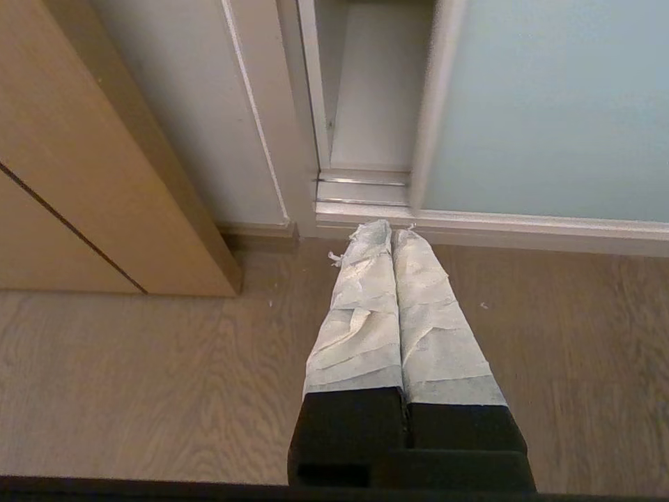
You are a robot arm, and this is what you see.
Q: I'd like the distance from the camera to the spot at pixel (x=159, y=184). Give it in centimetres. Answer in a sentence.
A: The distance between the lens and the spot at pixel (x=159, y=184) is 45.7 cm.
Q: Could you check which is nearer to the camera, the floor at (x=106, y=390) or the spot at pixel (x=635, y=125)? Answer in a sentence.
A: Of the floor at (x=106, y=390) and the spot at pixel (x=635, y=125), nearest the camera position is the spot at pixel (x=635, y=125).
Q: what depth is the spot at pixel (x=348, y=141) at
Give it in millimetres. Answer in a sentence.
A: The range from the camera to the spot at pixel (x=348, y=141) is 816 mm.
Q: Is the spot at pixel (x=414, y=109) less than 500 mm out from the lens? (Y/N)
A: N
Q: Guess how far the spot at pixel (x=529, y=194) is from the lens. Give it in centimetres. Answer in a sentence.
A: In camera coordinates, the spot at pixel (x=529, y=194) has a depth of 68.6 cm.
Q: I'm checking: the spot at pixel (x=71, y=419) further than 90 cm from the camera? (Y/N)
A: N
